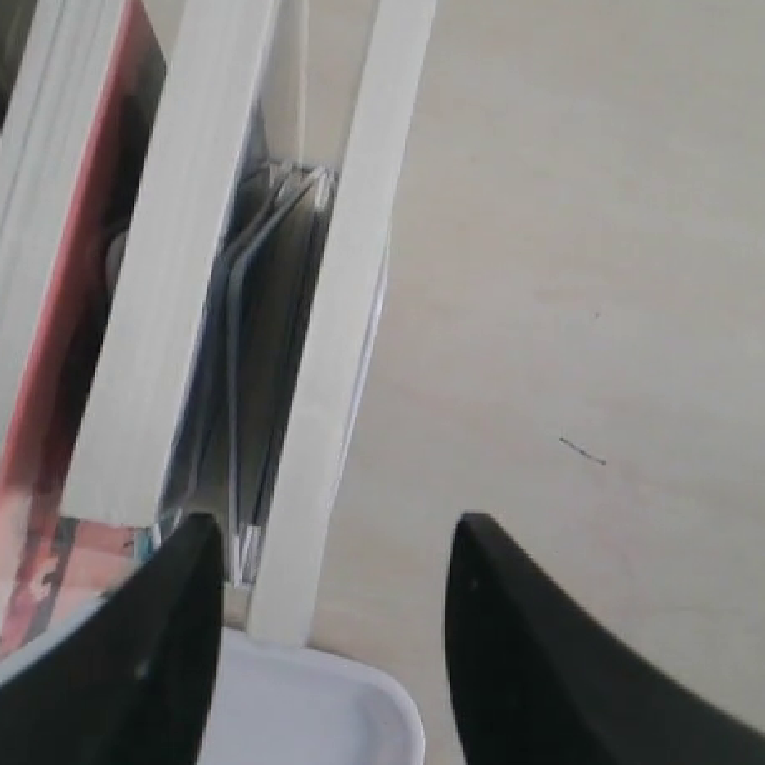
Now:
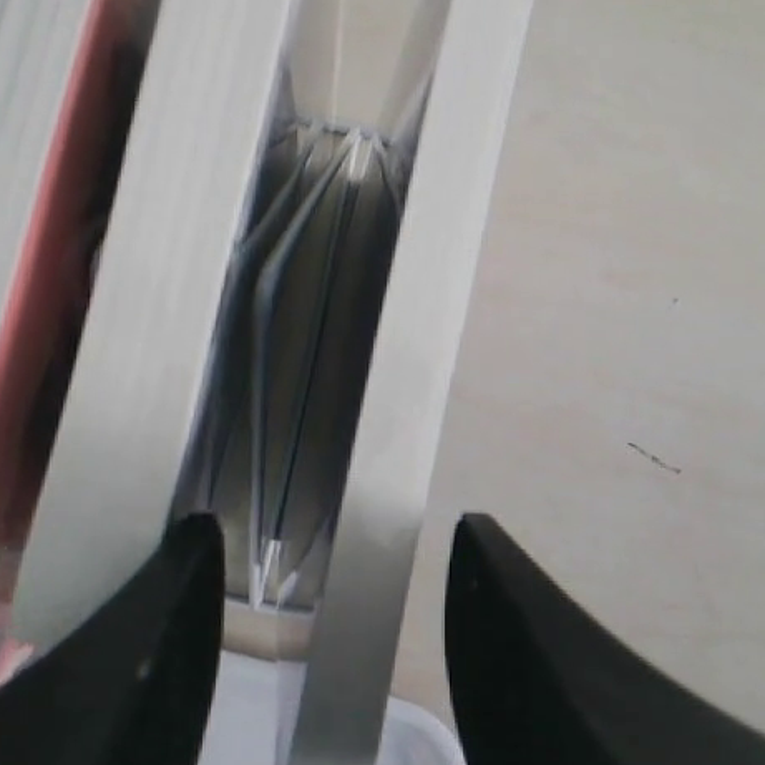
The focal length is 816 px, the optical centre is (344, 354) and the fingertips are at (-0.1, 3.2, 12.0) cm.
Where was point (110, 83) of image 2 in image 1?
[119, 128]
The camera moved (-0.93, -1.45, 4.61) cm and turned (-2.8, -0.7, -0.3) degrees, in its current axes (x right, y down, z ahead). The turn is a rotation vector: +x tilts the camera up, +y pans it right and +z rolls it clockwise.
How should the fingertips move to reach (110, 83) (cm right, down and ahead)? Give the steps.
In image 1: (119, 128)
Lens distortion: small
Corrected for the turn = (119, 128) rotated by (2.8, 0.7, 0.3) degrees = (128, 84)
Shift in x = 128 - 110 = 18 px
Pixels from centre = 128 - 344 = -216 px
Depth = (focal length * move right - pixels from centre * move ahead) / shift = (816 * (-0.93) - (-216) * 4.61) / 18 = (-758.88 - (-995.76)) / 18 = 236.88 / 18 = 13.2 cm
Right of the camera = (x - centre x) * depth / focal length = (110 - 344) * 13.2 / 816 = -3.8 cm
Down from the camera = (y - centre y) * depth / focal length = (83 - 354) * 13.2 / 816 = -4.4 cm
From the fingertips = (right, down, depth) - fingertips = (-3.8, -4.4, 13.2) - (-0.1, 3.2, 12.0) = (-3.7, -7.6, 1.2) cm
Between the fingers? no
